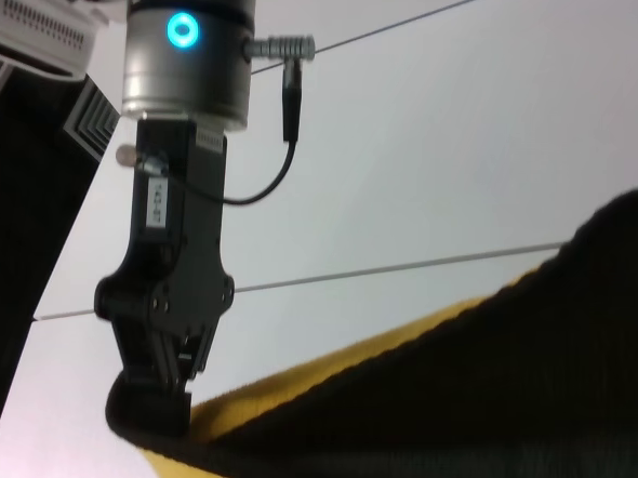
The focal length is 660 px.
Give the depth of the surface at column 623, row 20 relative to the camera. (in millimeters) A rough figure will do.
649
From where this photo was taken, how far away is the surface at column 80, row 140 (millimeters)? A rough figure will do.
2439
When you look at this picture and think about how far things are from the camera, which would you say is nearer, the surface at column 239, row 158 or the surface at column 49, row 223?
surface at column 239, row 158
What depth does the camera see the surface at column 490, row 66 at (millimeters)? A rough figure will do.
693
